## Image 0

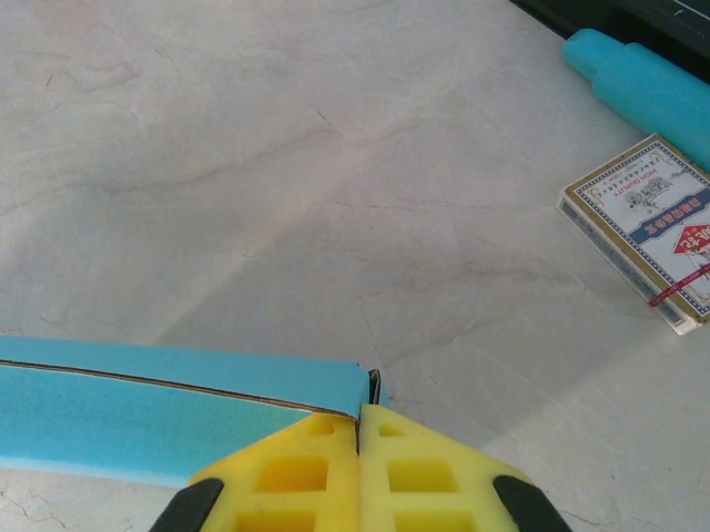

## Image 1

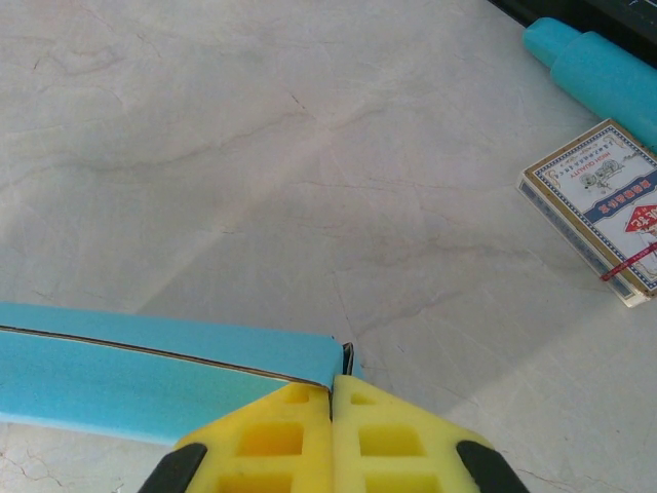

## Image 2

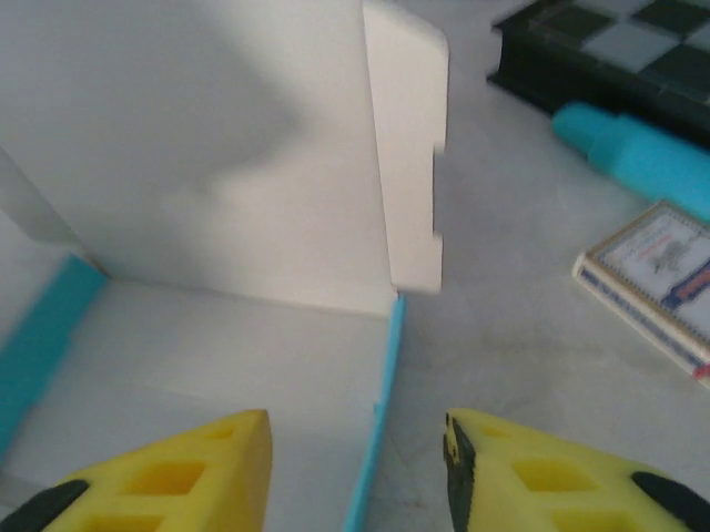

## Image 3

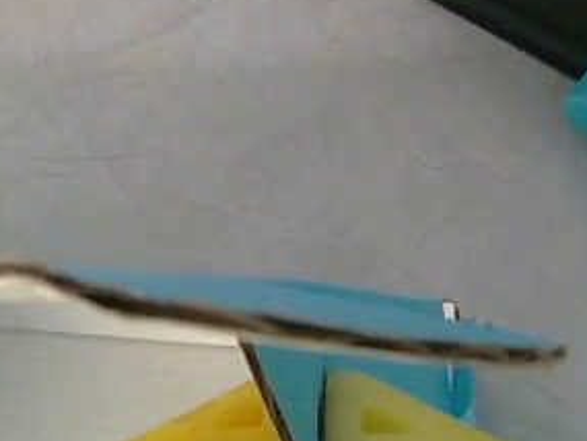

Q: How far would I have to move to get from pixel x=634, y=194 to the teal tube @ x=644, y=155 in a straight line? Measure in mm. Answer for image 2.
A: 27
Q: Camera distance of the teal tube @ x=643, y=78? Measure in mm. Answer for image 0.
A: 230
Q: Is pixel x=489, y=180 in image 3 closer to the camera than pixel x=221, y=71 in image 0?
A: yes
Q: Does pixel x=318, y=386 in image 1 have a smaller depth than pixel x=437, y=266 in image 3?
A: yes
